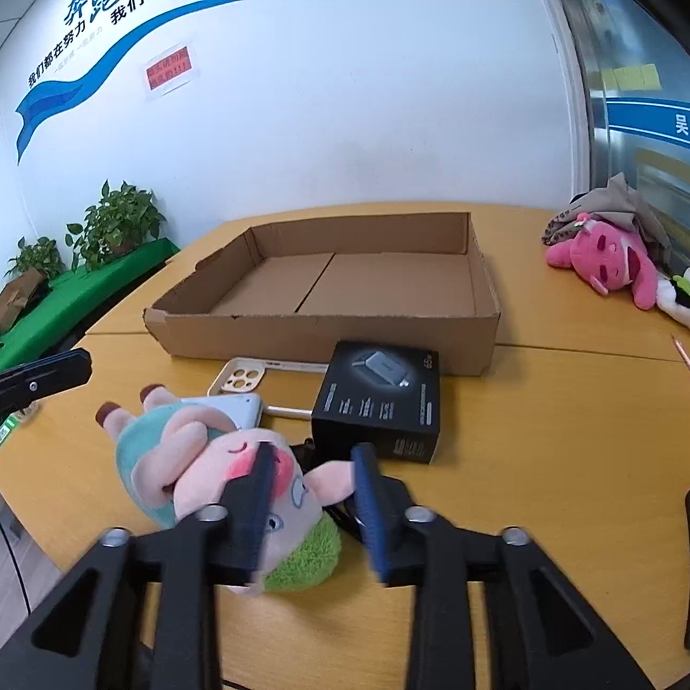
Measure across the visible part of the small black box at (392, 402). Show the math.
Real size ~ 9.9 cm
Opposite edges: (317, 399), (438, 404)
Apparent size = sqrt((438 - 317)**2 + (404 - 399)**2) = 121 px
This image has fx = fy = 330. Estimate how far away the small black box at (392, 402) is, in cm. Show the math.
Depth = focal length * real size / apparent size = 330 * 9.9 / 121 = 27.0 cm
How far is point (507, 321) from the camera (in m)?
0.375
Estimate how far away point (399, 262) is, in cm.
54.5
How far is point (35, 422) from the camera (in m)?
0.415
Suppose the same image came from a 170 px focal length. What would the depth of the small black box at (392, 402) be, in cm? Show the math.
Depth = focal length * real size / apparent size = 170 * 9.9 / 121 = 13.9 cm
